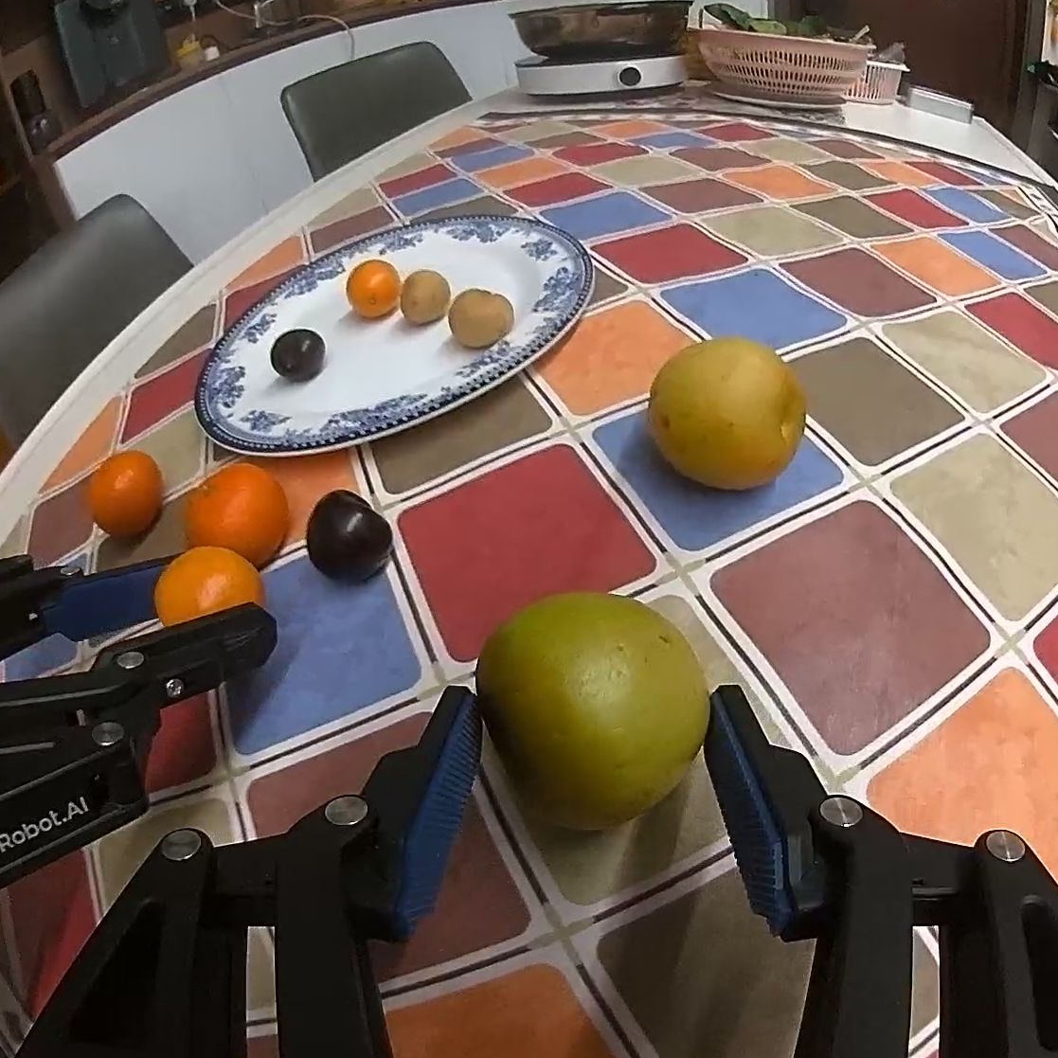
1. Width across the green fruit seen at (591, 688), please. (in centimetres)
About 4.2 cm across.
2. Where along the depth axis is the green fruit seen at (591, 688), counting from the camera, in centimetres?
I'd say 9.9 cm.
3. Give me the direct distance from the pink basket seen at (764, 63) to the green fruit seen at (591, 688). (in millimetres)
It's about 741 mm.
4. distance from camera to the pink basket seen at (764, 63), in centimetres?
It's roughly 49.4 cm from the lens.
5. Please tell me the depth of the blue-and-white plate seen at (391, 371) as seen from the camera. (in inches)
Somewhere near 9.8 in.
